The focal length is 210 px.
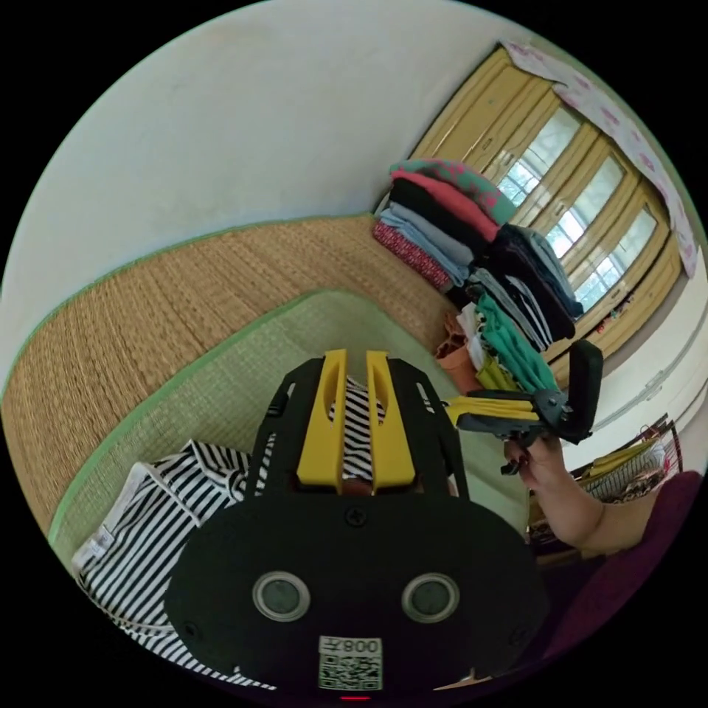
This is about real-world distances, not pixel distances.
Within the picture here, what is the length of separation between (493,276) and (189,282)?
993 mm

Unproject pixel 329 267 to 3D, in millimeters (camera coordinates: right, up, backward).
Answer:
(-79, 269, -555)

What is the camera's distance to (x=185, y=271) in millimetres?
327

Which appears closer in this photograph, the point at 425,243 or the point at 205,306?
the point at 205,306

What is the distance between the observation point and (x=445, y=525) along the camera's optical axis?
0.144 feet

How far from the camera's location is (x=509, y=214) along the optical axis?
0.586 m

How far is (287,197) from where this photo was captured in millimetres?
563

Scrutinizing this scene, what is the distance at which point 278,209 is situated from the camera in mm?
572

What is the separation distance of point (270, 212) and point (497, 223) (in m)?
0.860

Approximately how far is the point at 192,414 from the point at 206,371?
70 mm

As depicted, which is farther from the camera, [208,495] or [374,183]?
[374,183]

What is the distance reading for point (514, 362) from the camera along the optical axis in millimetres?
418

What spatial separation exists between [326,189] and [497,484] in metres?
1.161

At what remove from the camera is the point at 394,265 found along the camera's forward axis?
76.4cm

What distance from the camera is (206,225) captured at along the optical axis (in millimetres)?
398

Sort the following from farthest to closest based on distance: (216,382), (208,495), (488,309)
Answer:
(488,309), (216,382), (208,495)

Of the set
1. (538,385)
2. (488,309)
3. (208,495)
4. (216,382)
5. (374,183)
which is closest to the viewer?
(208,495)

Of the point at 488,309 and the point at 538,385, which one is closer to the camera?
the point at 538,385

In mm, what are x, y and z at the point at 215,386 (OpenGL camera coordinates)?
(-210, -35, -267)

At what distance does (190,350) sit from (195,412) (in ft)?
0.342

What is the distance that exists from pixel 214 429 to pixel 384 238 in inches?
34.49

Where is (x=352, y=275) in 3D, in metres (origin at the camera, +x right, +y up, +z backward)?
(-0.012, 0.256, -0.585)

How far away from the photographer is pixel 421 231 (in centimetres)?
71.4
